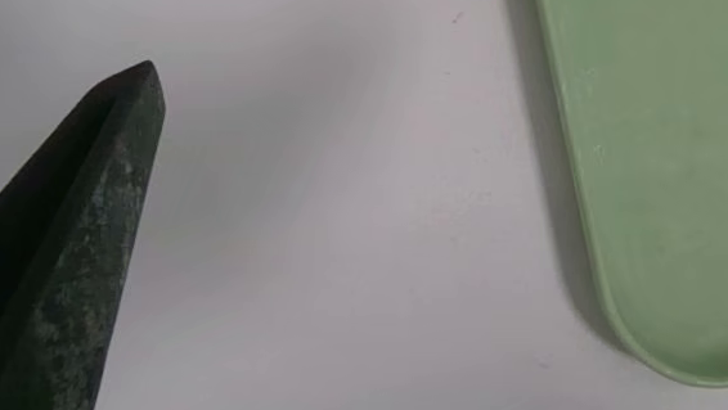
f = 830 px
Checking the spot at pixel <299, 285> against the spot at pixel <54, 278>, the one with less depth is the spot at pixel <54, 278>.
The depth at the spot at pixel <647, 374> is 0.247m.
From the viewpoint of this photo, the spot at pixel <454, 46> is 0.244m away.
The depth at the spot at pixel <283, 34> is 0.244m.
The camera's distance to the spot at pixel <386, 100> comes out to 0.244m.
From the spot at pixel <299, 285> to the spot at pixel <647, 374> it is 0.106m.
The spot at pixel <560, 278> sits 0.246m from the camera.
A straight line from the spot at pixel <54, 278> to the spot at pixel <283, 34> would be 0.170m long.
